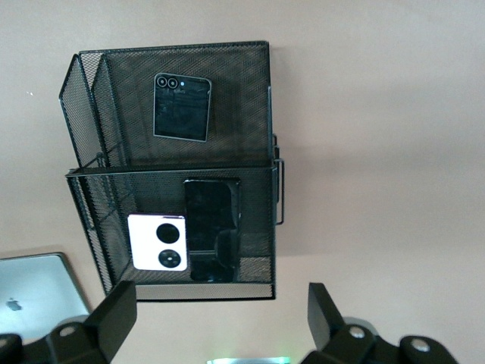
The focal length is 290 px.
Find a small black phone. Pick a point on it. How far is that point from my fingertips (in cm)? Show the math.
Where the fingertips would meet: pixel (225, 290), depth ≈ 16.4 cm
Small black phone: pixel (180, 96), depth ≈ 38.0 cm
Forward = object depth - fingertip depth = 38.0 - 16.4 = 21.6 cm
Right of the fingertips ≈ -7.2 cm
Down from the fingertips ≈ -17.2 cm
Distance = √(forward² + right² + down²) = √(21.6² + (-7.2)² + (-17.2)²) = 28.5 cm
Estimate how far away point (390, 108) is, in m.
0.448
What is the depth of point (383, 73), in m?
0.429
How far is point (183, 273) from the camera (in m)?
0.443
